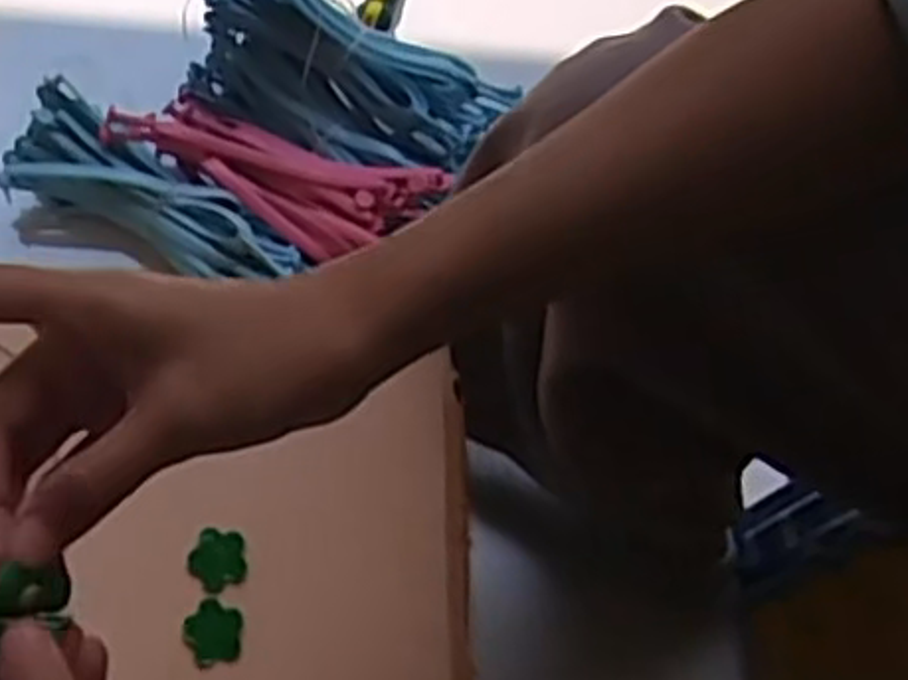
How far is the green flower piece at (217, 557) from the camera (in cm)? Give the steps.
Edges: (211, 527), (211, 595)
Physical size ≈ 2.7 cm
Size in pixels = 595 - 527 = 68 px
Focal length ≈ 1190 px
Depth = focal length × physical size / size in pixels = 1190 × 2.7 / 68 = 47.2 cm
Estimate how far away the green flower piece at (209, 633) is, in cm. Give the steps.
Edges: (209, 595), (209, 669)
Physical size ≈ 2.9 cm
Size in pixels = 669 - 595 = 74 px
Depth = focal length × physical size / size in pixels = 1190 × 2.9 / 74 = 46.6 cm
